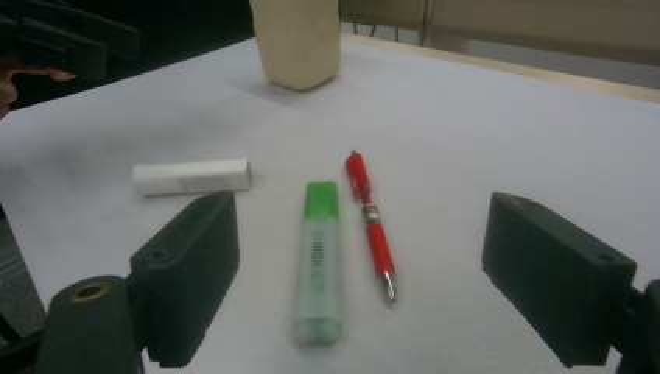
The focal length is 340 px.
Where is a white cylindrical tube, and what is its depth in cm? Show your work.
Pixel: (221, 175)
Edge pixels: (133, 180), (249, 174)
Apparent size = sqrt((249 - 133)**2 + (180 - 174)**2) = 116 px
Actual size ~ 9.1 cm
Depth = focal length * actual size / apparent size = 340 * 9.1 / 116 = 26.7 cm
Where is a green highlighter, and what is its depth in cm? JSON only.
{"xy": [316, 326], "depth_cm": 16.6}
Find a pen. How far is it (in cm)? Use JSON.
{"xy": [360, 186], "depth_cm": 25.6}
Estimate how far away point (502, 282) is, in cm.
8.6
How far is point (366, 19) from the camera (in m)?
1.961
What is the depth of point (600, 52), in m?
1.372
